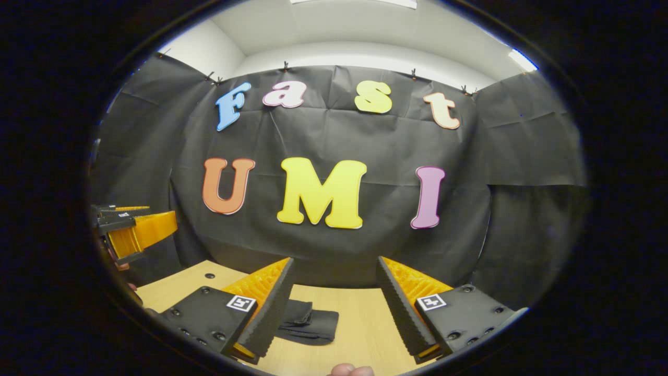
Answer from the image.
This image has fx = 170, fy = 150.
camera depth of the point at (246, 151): 70.7 cm
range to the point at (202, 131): 72.6 cm
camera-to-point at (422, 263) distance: 65.0 cm
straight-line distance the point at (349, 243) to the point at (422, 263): 37.9 cm
